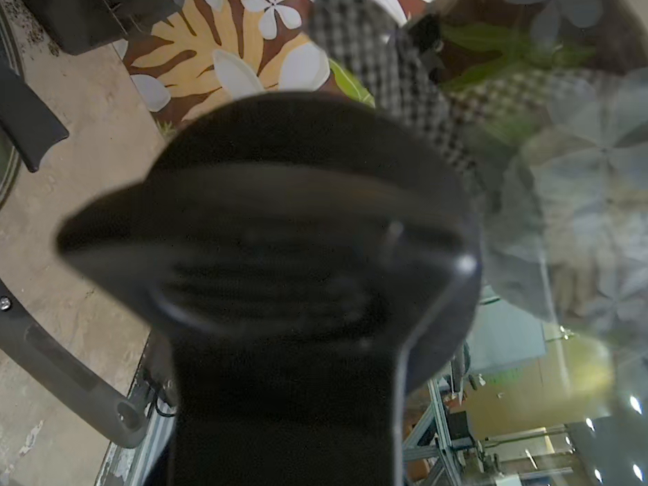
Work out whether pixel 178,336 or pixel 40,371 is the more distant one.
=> pixel 40,371
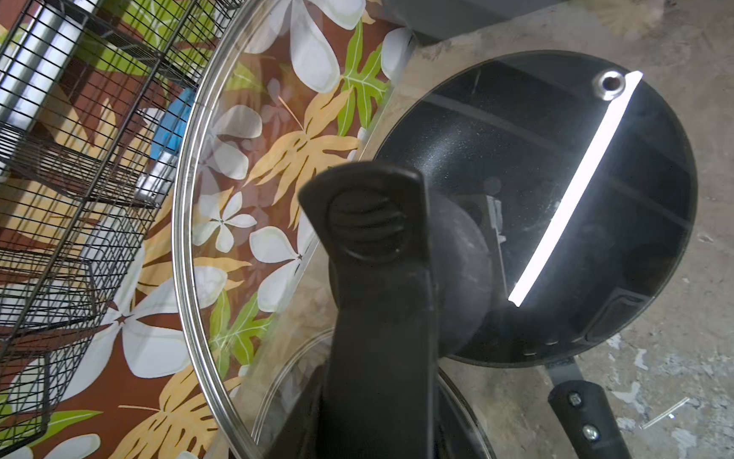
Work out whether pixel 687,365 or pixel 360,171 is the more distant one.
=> pixel 687,365
